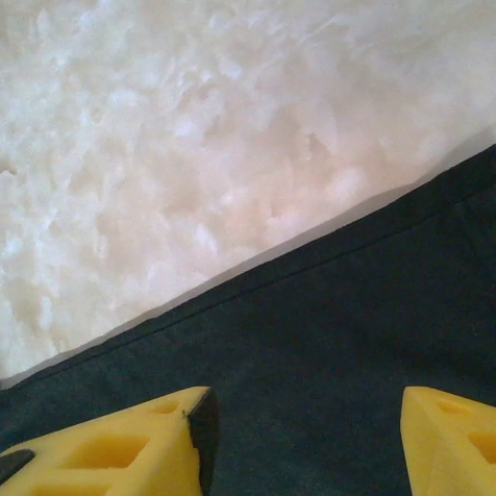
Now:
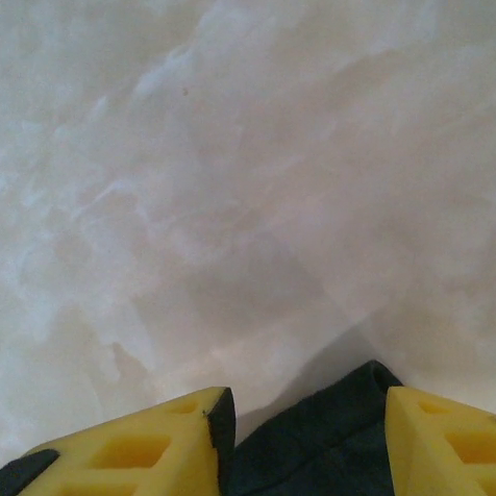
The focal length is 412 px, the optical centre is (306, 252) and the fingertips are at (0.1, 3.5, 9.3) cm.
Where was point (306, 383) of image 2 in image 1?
[444, 166]
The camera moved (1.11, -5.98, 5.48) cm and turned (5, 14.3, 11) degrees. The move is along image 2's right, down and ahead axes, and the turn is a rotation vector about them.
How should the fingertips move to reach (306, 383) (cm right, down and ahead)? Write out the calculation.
Match in image 1: (444, 166)
Lens distortion: small
Corrected for the turn = (444, 166) rotated by (-5, -14.3, -11) degrees = (322, 192)
Parallax in y = 192 - 383 = -191 px
Pixels from centre = 192 - 252 = -60 px
Depth = (focal length · move down - pixels from centre · move ahead) / parallax = (412 · (-5.98) - (-60) · 5.48) / (-191) = (-2463.76 - (-328.8)) / (-191) = -2134.96 / (-191) = 11.2 cm
Right of the camera = (x - centre x) · depth / focal length = (306 - 306) · 11.2 / 412 = 0.0 cm
Down from the camera = (y - centre y) · depth / focal length = (383 - 252) · 11.2 / 412 = 3.6 cm
Offset = (right, down, depth) - fingertips = (0.0, 3.6, 11.2) - (0.1, 3.5, 9.3) = (-0.1, 0.1, 1.9) cm
If I closed now, would that point be between the fingertips? no
